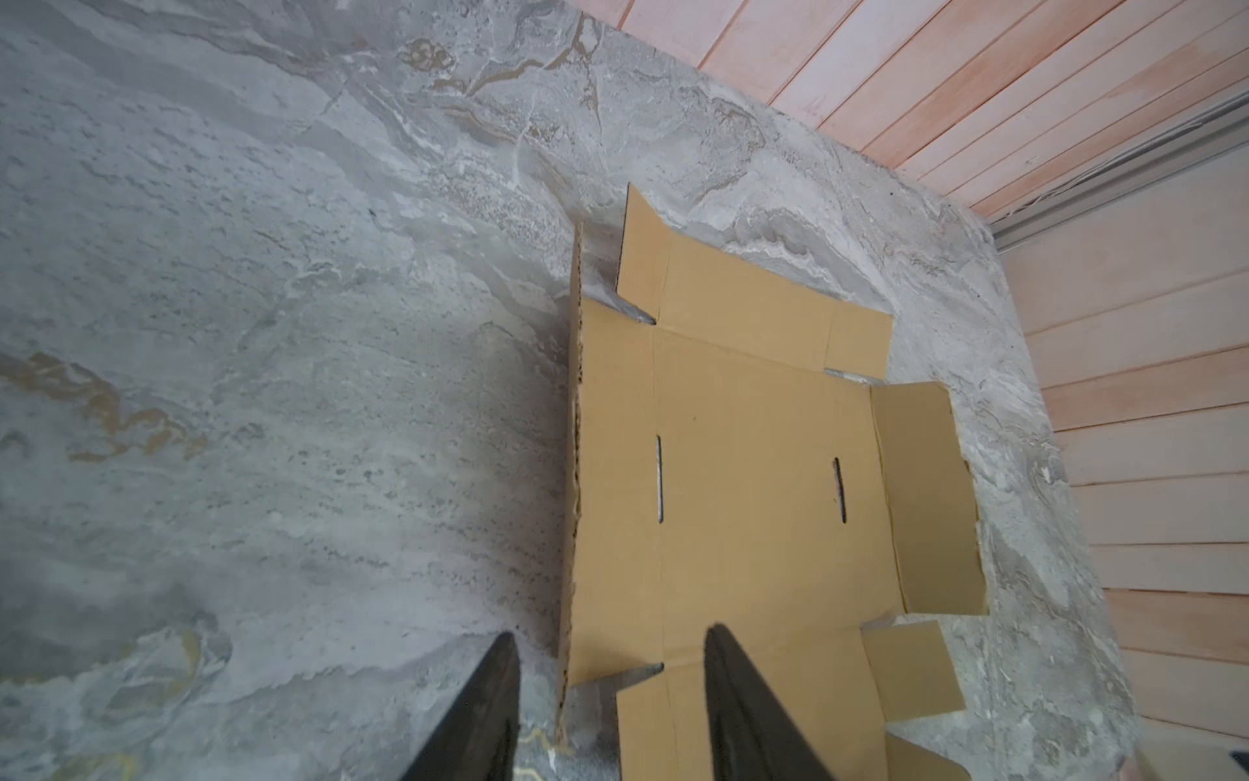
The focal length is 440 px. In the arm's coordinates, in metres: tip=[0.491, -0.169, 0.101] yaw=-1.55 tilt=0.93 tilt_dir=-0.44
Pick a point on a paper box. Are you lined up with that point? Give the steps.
Paper box: at (749, 433)
Where the gripper would land if lowered vertically: (501, 611)
Gap right in the picture: about 0.136 m
Gap up in the picture: about 0.080 m
Picture right, in the arm's axes = (cos(yaw), sin(yaw)) = (cos(-1.55), sin(-1.55)) = (0.021, -1.000)
Picture up, in the arm's axes = (-sin(yaw), cos(yaw)) = (1.000, 0.021)
Move = gap right * picture right + gap up * picture up = 0.136 * (0.021, -1.000) + 0.080 * (1.000, 0.021) = (0.083, -0.134) m
Target = tip + move = (0.491, -0.169) + (0.083, -0.134) = (0.574, -0.303) m
Length of the move = sqrt(0.083^2 + (-0.134)^2) = 0.158 m
Lined up (within 0.02 m)? 0.158 >= 0.02, so no
